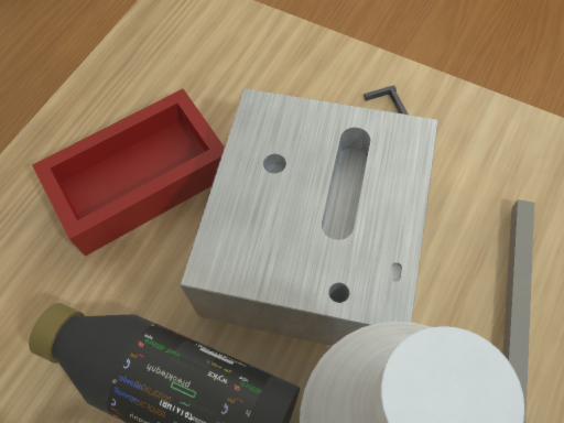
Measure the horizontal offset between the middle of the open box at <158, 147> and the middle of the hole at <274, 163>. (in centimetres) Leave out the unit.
9.7
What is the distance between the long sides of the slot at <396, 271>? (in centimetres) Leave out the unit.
0.5
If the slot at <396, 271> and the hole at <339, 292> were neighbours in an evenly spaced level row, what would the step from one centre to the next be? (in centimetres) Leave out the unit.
3.1
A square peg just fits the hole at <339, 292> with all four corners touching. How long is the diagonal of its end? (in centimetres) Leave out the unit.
1.1
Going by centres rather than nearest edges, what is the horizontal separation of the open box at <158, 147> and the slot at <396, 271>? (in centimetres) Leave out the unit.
18.0
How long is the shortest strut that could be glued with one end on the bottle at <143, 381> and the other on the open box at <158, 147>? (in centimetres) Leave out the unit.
3.9
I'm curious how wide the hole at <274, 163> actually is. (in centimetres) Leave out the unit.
1.3
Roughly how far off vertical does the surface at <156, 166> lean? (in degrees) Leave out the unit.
90
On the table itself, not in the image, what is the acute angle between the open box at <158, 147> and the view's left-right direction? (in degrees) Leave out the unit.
32
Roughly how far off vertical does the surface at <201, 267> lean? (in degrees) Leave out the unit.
90
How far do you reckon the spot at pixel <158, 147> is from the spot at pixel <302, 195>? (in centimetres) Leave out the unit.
12.8
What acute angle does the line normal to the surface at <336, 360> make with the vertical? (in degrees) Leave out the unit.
63
